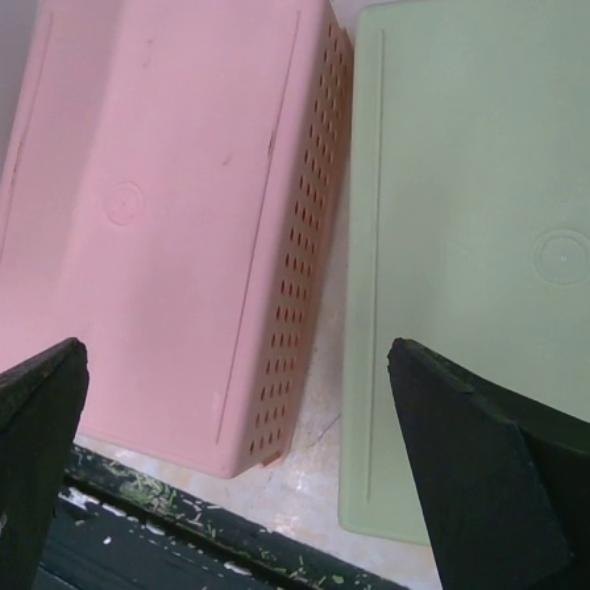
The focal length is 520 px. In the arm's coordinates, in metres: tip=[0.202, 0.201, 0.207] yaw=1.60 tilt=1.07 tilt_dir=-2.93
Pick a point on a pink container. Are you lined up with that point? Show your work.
Pink container: at (162, 207)
Where the gripper would land if lowered vertically: (339, 357)
Gap right in the image ≈ -0.084 m
Gap up in the image ≈ 0.081 m
Image right, in the arm's axes = (cos(yaw), sin(yaw)) = (cos(1.60), sin(1.60)) = (-0.029, 1.000)
Image up, in the arm's axes = (-sin(yaw), cos(yaw)) = (-1.000, -0.029)
Move = gap right × image right + gap up × image up = -0.084 × (-0.029, 1.000) + 0.081 × (-1.000, -0.029) = (-0.079, -0.086) m
New position = tip + move = (0.202, 0.201) + (-0.079, -0.086) = (0.123, 0.115) m
Length of the move = √((-0.079)² + (-0.086)²) = 0.117 m
Lined up (within 0.02 m)? 0.117 ≥ 0.02, so no
